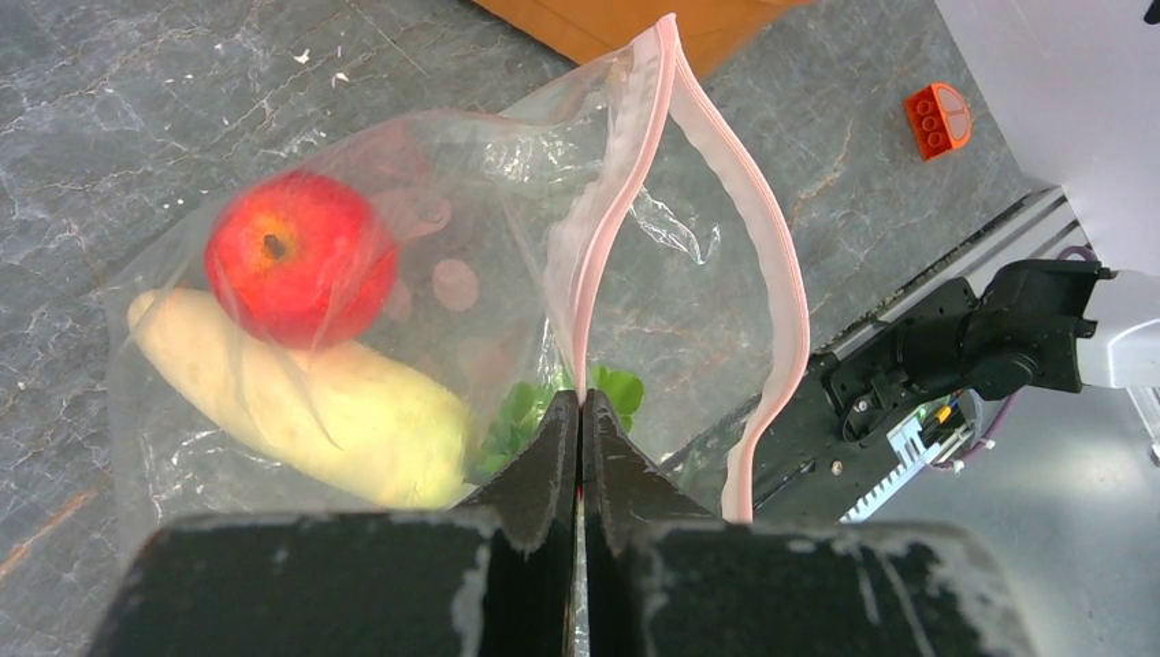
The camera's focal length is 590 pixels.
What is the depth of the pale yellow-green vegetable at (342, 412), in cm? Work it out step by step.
Real span ~ 19.9 cm
Endpoints: (129, 315), (462, 467)
Span in the image = sqrt((462 - 129)**2 + (467 - 315)**2) = 366 px
Distance from the camera = focal length * real span / span in the image = 590 * 19.9 / 366 = 32.1 cm
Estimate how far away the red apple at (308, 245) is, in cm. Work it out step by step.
Real span ~ 9.6 cm
Endpoints: (262, 338), (339, 183)
Span in the image = sqrt((339 - 262)**2 + (338 - 183)**2) = 173 px
Distance from the camera = focal length * real span / span in the image = 590 * 9.6 / 173 = 32.7 cm
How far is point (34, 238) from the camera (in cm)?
30.9
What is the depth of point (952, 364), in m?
0.45
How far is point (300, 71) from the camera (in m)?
0.37
